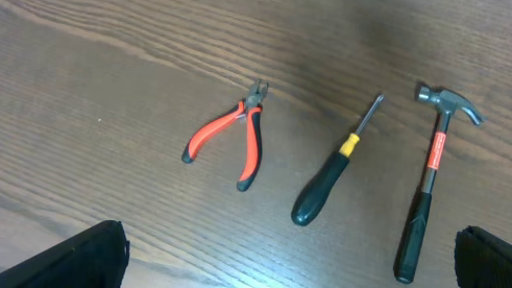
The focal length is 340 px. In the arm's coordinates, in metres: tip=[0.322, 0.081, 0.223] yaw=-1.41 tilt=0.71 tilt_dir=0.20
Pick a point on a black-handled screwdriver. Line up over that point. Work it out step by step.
Black-handled screwdriver: at (312, 199)
Spot straight below the gripper: (298, 220)
Offset right in the image ≈ 0.013 m
Offset up in the image ≈ 0.019 m
Image right, in the arm's axes = (cos(yaw), sin(yaw)) = (cos(-1.41), sin(-1.41)) = (0.160, -0.987)
Image up, in the arm's axes = (-sin(yaw), cos(yaw)) = (0.987, 0.160)
Move = offset right × image right + offset up × image up = 0.013 × (0.160, -0.987) + 0.019 × (0.987, 0.160) = (0.021, -0.010) m
Goal = tip + move = (0.322, 0.081) + (0.021, -0.010) = (0.343, 0.071) m
Length of the move = √(0.021² + (-0.010)²) = 0.023 m
Lined up already (within 0.02 m)? 0.023 ≥ 0.02, so no
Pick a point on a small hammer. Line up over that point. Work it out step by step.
Small hammer: at (441, 97)
Spot straight below the gripper: (298, 220)
Offset right in the image ≈ 0.141 m
Offset up in the image ≈ 0.117 m
Image right, in the arm's axes = (cos(yaw), sin(yaw)) = (cos(-1.41), sin(-1.41)) = (0.160, -0.987)
Image up, in the arm's axes = (-sin(yaw), cos(yaw)) = (0.987, 0.160)
Move = offset right × image right + offset up × image up = 0.141 × (0.160, -0.987) + 0.117 × (0.987, 0.160) = (0.138, -0.120) m
Goal = tip + move = (0.322, 0.081) + (0.138, -0.120) = (0.460, -0.039) m
Length of the move = √(0.138² + (-0.120)²) = 0.183 m
Lined up already (within 0.02 m)? 0.183 ≥ 0.02, so no
